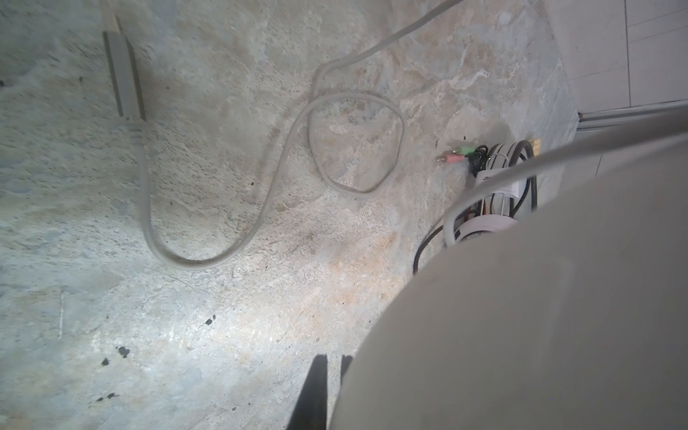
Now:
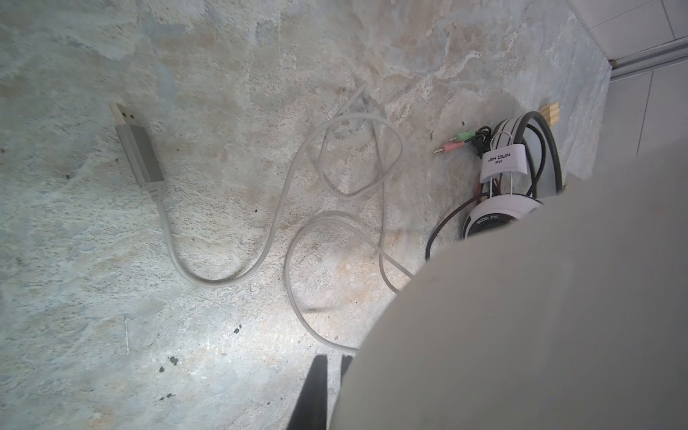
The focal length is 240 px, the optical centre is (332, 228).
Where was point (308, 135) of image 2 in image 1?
[321, 111]
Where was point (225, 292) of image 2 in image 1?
[201, 274]
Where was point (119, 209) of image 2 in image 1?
[75, 146]
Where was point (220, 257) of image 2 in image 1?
[201, 231]
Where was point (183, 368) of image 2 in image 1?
[134, 362]
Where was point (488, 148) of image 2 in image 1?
[483, 167]
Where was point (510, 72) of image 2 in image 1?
[508, 99]
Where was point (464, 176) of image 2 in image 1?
[458, 190]
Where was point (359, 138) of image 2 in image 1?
[372, 127]
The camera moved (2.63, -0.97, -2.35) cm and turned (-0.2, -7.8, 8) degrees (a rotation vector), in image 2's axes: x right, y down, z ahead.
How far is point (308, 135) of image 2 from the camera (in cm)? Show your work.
Match in image 1: (321, 111)
Lens distortion: small, but non-square pixels can throw off triangulation
Depth by eye ≈ 20.9 cm
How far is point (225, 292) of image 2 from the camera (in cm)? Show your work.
Match in image 1: (201, 274)
Lens distortion: small
With the camera's turn undone = (201, 274) rotated by (0.2, 7.8, -8) degrees = (248, 285)
Parallax in x = 248 − 225 = 23 px
Pixels from centre = 248 − 332 = -84 px
Depth = (focal length × move right − pixels from centre × move ahead) / parallax = (240 × 2.63 − (-84) × (-2.35)) / 23 = (631.2 − 197.4) / 23 = 433.8 / 23 = 18.9 cm
